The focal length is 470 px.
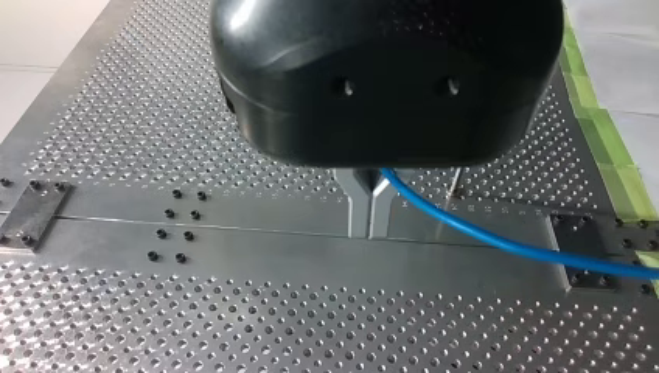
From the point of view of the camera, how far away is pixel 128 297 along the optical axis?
48.3cm

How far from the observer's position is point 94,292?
48.6 cm

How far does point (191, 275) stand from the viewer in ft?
1.646

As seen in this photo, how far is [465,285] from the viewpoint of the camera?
50.2 cm

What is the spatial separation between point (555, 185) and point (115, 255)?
1.738ft

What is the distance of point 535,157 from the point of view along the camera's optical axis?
632mm

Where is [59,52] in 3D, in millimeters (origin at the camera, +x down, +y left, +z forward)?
(-249, 460, 792)

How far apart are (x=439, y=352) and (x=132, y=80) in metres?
0.589

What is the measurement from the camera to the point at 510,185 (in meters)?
0.597

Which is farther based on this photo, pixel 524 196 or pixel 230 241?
pixel 524 196

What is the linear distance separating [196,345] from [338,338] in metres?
0.135

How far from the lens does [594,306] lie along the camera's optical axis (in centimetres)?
49.0

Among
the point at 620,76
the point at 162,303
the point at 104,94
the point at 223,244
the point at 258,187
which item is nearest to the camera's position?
the point at 162,303

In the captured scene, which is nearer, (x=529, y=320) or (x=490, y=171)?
(x=529, y=320)

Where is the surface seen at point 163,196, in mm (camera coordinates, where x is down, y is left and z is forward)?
(-6, 206, 572)

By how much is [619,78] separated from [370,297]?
1.910ft

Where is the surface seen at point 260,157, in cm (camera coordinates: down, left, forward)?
(-5.7, 9.8, 62.0)

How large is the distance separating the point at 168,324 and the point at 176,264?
66 mm

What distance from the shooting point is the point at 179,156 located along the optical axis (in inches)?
24.34

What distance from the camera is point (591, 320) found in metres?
0.477

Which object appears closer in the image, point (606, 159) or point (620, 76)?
point (606, 159)

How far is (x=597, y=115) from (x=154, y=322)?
65.2 centimetres

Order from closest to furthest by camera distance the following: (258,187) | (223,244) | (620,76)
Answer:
(223,244) < (258,187) < (620,76)
